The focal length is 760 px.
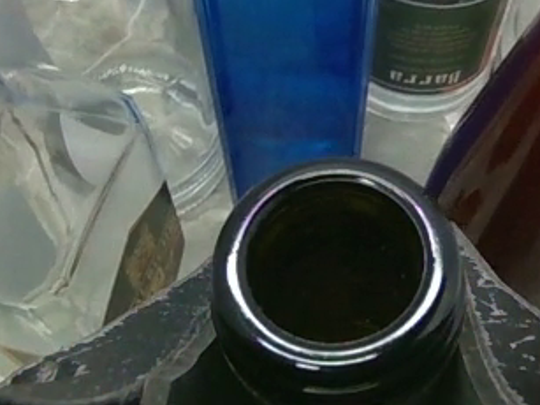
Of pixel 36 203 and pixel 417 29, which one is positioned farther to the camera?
pixel 417 29

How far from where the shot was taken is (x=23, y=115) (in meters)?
0.187

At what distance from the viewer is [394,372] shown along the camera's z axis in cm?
9.1

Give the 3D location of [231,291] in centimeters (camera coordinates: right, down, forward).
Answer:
(-0.4, 1.1, 9.8)

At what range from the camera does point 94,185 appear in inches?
8.12

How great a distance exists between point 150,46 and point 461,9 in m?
0.141

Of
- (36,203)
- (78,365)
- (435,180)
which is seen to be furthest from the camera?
(435,180)

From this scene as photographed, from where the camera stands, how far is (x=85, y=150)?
0.206 m

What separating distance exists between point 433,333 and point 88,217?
13.2 cm

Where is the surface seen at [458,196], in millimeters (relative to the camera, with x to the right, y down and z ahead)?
(60, -2, 238)

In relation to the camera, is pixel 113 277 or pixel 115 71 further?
pixel 115 71

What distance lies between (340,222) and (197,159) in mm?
318

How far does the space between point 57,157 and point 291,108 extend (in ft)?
0.378

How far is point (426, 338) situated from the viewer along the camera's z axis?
9.2 cm

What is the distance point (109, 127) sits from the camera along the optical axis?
21.7 cm

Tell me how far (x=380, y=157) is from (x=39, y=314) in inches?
9.78

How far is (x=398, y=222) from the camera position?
4.15 inches

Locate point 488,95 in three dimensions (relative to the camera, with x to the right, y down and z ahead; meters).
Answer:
(0.063, -0.030, 0.211)

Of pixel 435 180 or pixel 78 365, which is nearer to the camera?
pixel 78 365

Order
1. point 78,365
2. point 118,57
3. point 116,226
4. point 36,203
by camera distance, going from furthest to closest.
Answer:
1. point 118,57
2. point 116,226
3. point 36,203
4. point 78,365

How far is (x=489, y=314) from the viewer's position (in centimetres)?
9.3

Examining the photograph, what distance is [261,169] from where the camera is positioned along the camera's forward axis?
332mm

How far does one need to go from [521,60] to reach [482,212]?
57 millimetres
